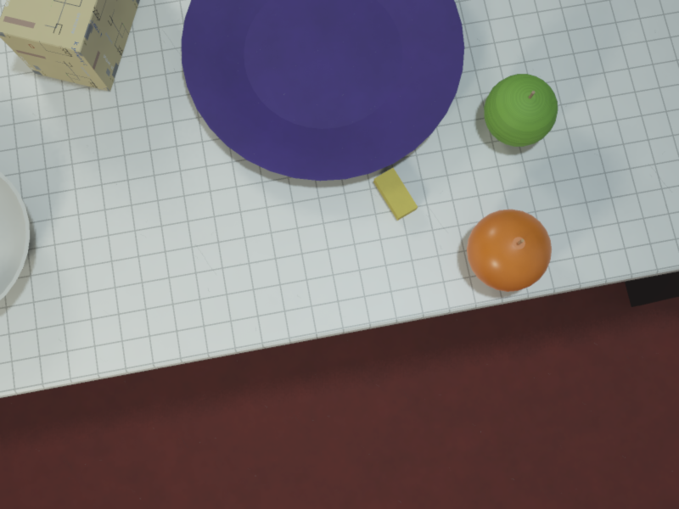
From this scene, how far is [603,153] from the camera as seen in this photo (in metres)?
0.611

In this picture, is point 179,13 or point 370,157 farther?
point 179,13

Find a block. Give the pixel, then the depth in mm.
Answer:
[395,193], 591 mm

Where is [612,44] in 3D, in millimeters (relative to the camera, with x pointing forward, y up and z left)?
(629, 192, -250)

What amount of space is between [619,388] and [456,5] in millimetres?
1011

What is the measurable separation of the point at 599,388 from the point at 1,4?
3.990ft

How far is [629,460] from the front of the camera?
52.97 inches

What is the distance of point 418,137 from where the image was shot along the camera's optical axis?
0.590m

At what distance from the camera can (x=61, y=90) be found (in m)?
0.614

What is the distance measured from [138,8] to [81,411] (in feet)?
3.119

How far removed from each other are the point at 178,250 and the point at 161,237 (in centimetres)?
1.9

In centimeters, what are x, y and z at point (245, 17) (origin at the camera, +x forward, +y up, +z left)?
(62.2, 21.5, 8.5)

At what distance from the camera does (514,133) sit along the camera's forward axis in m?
0.569

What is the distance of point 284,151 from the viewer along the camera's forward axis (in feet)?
1.943

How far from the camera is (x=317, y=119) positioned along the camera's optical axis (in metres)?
0.608

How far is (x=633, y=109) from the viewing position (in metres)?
0.618

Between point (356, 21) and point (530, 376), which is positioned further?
point (530, 376)
